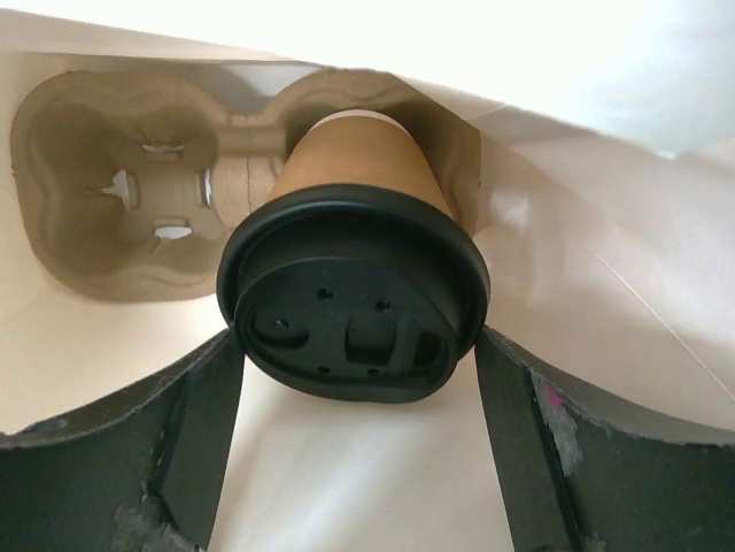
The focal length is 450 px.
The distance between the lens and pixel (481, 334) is 13.4 cm.
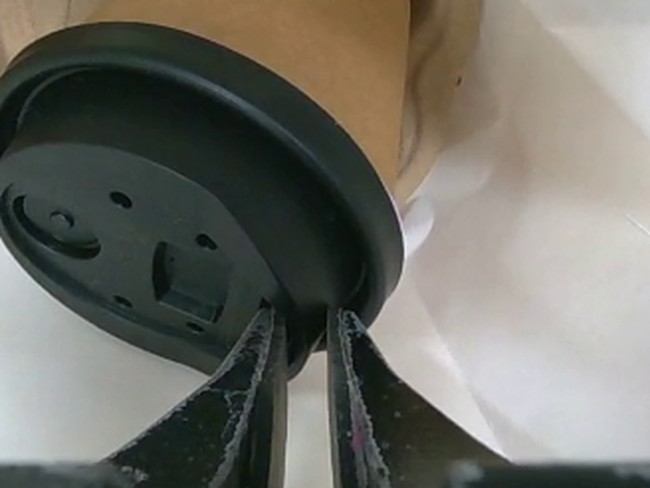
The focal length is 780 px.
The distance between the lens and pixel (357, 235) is 14.4 cm.
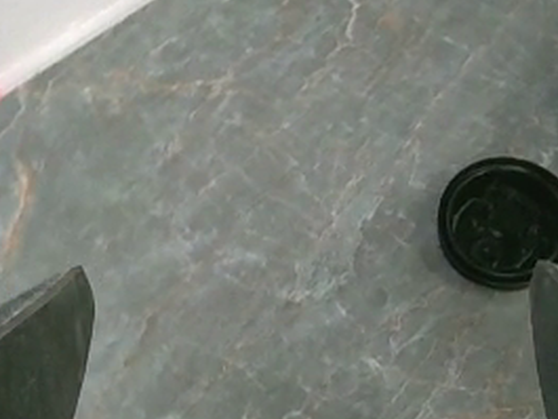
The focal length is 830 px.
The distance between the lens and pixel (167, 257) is 56.9 cm.
